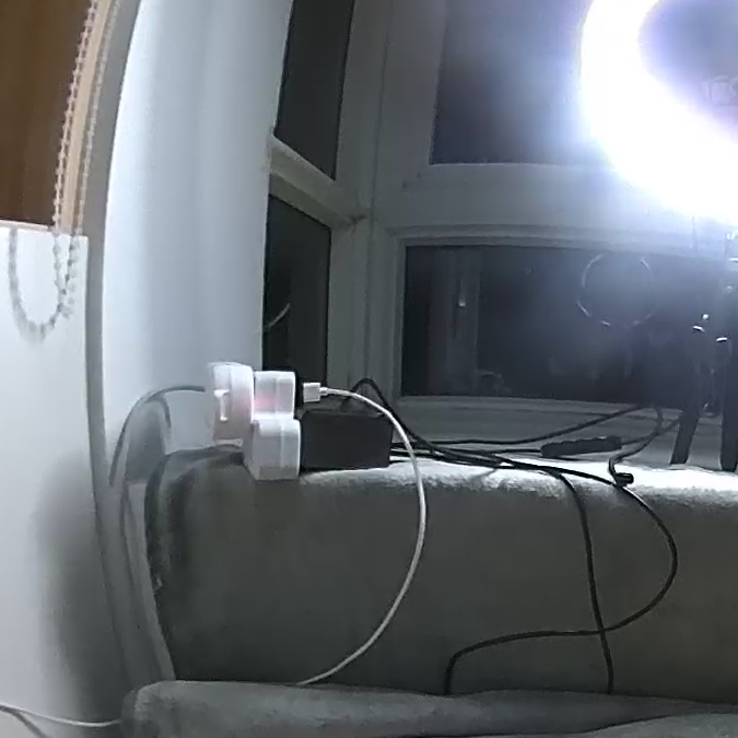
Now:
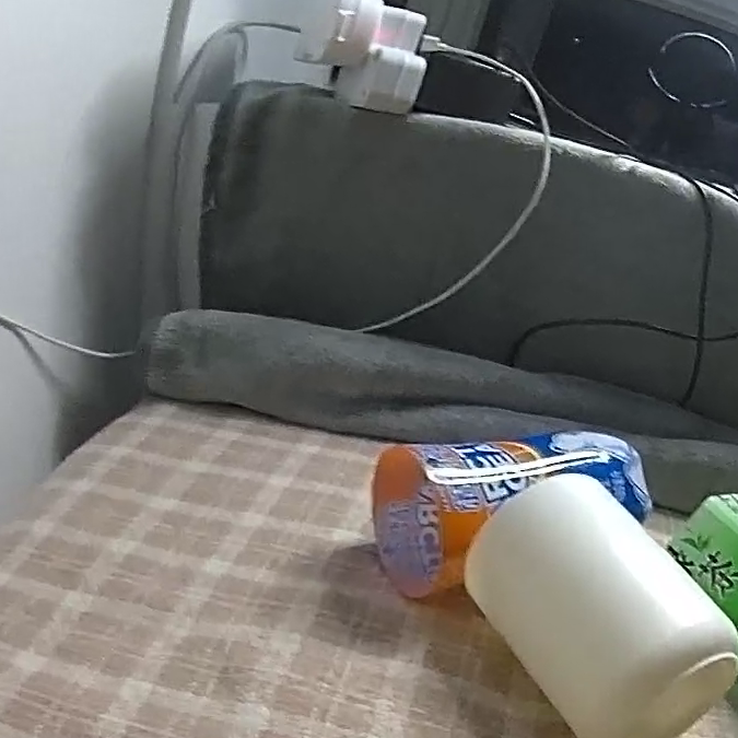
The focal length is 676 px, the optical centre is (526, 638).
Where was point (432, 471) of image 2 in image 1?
out of view
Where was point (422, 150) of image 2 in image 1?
[319, 510]
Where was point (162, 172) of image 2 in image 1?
[114, 551]
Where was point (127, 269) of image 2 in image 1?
[105, 641]
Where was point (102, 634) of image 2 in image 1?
out of view
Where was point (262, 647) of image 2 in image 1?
out of view
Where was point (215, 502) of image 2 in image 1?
out of view
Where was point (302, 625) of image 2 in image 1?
out of view
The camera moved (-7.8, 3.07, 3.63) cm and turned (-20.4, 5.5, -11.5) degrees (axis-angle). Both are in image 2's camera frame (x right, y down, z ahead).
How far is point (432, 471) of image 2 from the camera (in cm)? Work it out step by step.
In image 1: out of view, so can't triangulate
Depth ≈ 24.8 cm
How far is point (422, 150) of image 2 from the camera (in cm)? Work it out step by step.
In image 1: (319, 510)
Lens distortion: too large to triangulate
Depth ≈ 30.6 cm
